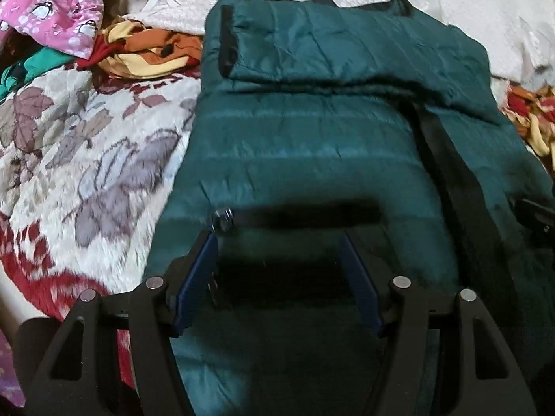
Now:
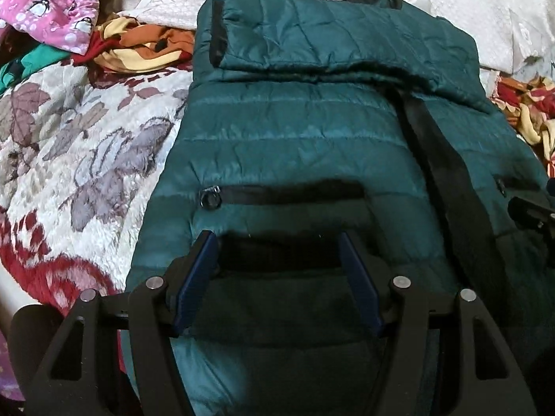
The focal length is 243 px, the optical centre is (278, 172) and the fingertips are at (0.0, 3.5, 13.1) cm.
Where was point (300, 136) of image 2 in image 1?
[314, 156]
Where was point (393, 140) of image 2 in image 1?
[409, 159]
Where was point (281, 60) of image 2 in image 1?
[294, 72]
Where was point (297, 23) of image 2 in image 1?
[309, 32]
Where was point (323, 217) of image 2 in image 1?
[338, 241]
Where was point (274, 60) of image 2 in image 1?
[287, 71]
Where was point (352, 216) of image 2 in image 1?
[367, 240]
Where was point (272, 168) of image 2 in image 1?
[285, 190]
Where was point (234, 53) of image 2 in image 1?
[245, 63]
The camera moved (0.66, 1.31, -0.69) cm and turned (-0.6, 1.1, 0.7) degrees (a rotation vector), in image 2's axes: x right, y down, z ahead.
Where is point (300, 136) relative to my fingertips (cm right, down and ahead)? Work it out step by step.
Match in image 1: (314, 156)
Lens distortion: small
With the camera's turn undone = (314, 156) rotated by (0.6, -1.1, -0.7) degrees = (309, 153)
Parallax in y = 153 − 136 = 17 px
Pixels from centre = 153 − 172 = -19 px
Depth = (focal length × move down − pixels from centre × move ahead) ÷ parallax = (243 × 1.31 − (-19) × (-0.69)) ÷ 17 = (318.33 − 13.11) ÷ 17 = 305.22 ÷ 17 = 18.0 cm
Right of the camera = (x − centre x) × depth ÷ focal length = (300 − 278) × 18.0 ÷ 243 = 1.6 cm
Down from the camera = (y − centre y) × depth ÷ focal length = (136 − 172) × 18.0 ÷ 243 = -2.7 cm
From the fingertips = (right, down, depth) − fingertips = (1.6, -2.7, 18.0) − (0.0, 3.5, 13.1) = (1.6, -6.2, 4.9) cm
Would the fingertips close on that exact spot? no
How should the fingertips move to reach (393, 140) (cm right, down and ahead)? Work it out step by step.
Match in image 1: (409, 159)
Lens distortion: too large to triangulate
Estimated depth ≈ 18.4 cm
Right of the camera ≈ 9.5 cm
Down from the camera ≈ -2.6 cm
From the fingertips = (right, down, depth) − fingertips = (9.5, -2.6, 18.4) − (0.0, 3.5, 13.1) = (9.5, -6.1, 5.3) cm
Would the fingertips close on that exact spot? no
